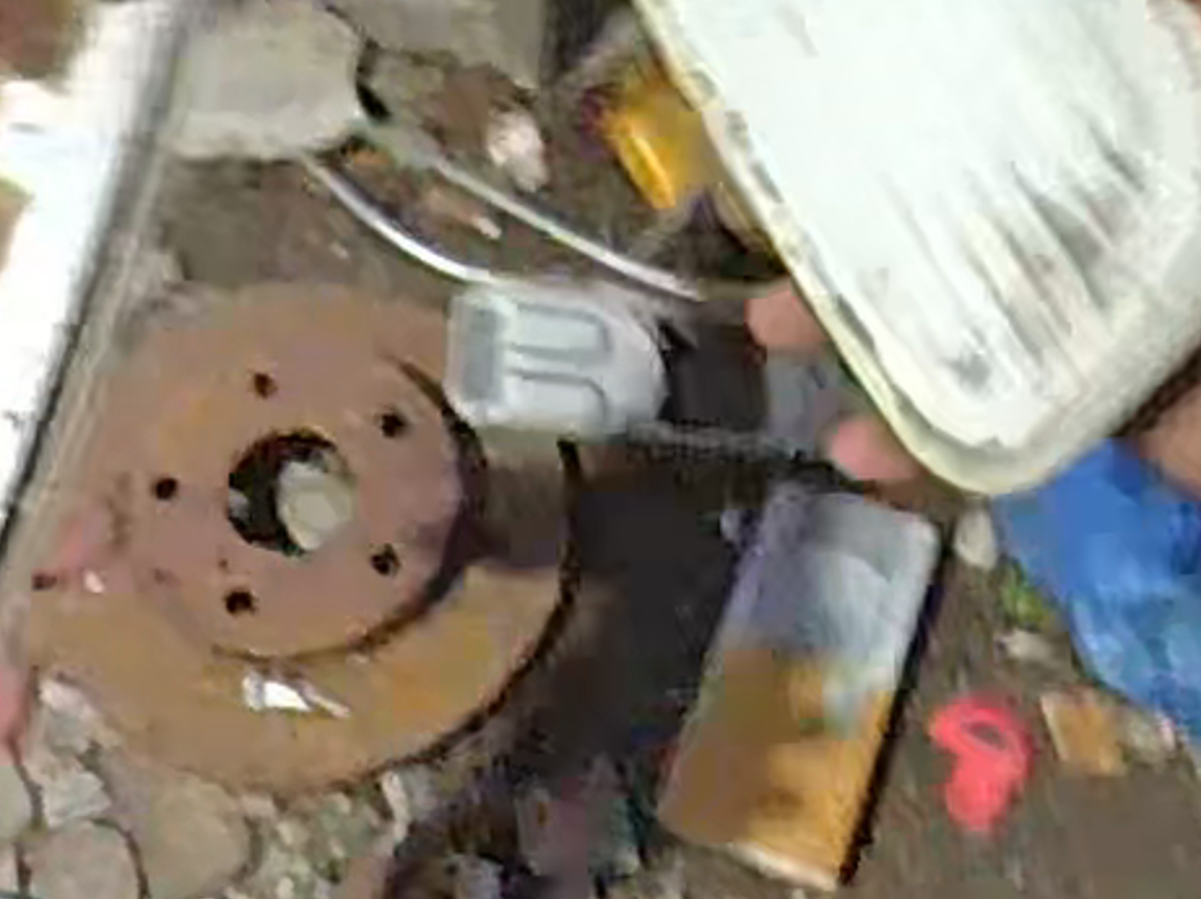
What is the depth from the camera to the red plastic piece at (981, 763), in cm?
81.6
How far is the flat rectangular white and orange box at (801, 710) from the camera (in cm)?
81.6
